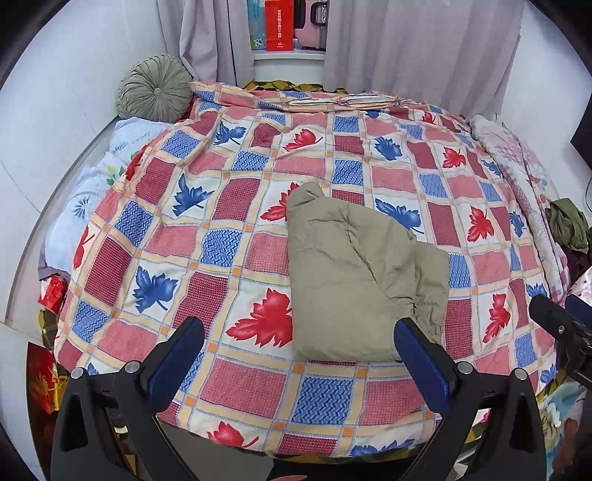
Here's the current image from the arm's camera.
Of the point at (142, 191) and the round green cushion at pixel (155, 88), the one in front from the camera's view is the point at (142, 191).
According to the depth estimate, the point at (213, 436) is 11.8 inches from the camera.
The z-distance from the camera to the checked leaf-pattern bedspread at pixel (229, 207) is 22.3 inches.
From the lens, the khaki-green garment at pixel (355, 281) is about 14.7 inches away.
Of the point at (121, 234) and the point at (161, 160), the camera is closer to the point at (121, 234).
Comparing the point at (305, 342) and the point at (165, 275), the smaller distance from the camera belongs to the point at (305, 342).
